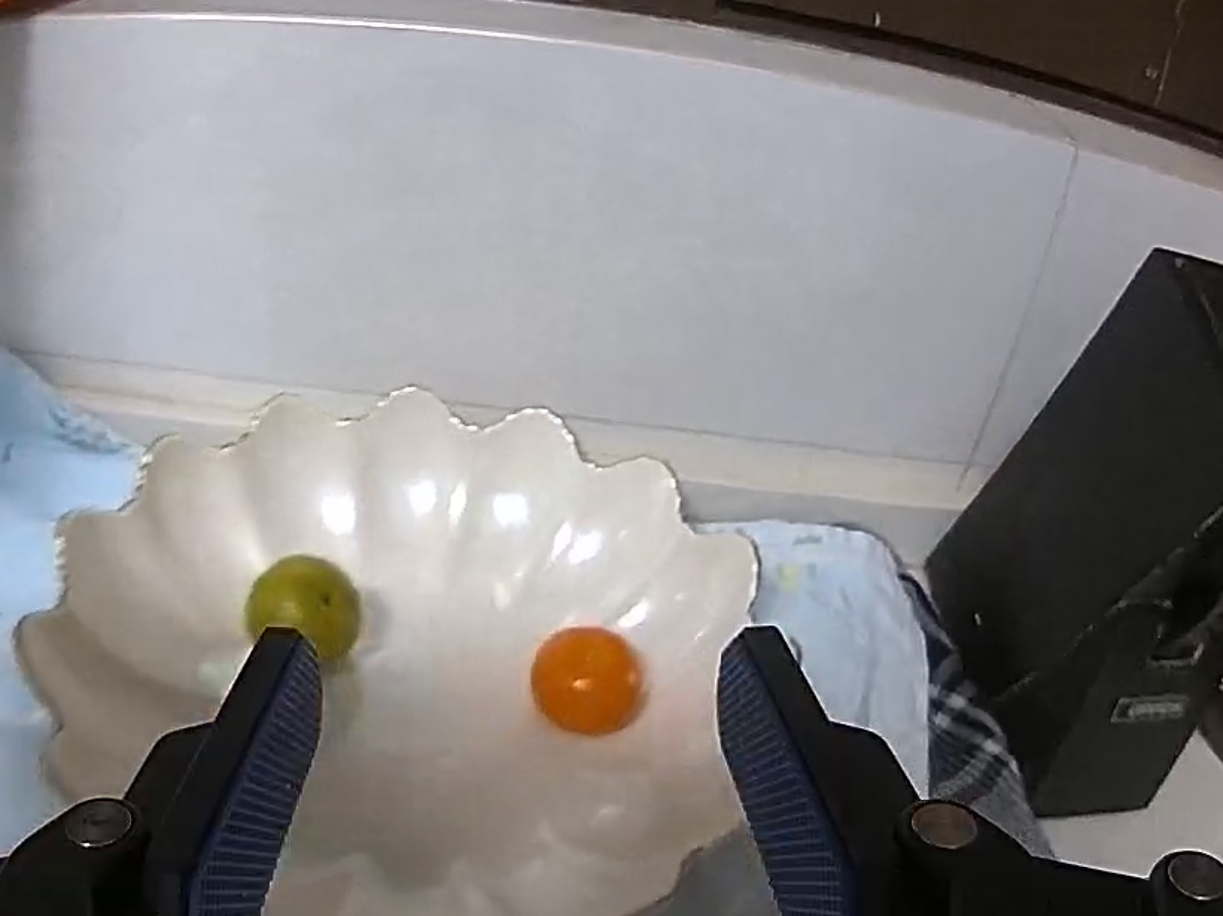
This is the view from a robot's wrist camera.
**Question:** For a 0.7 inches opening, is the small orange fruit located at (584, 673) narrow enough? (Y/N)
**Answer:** N

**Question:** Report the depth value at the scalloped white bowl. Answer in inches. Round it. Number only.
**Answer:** 12

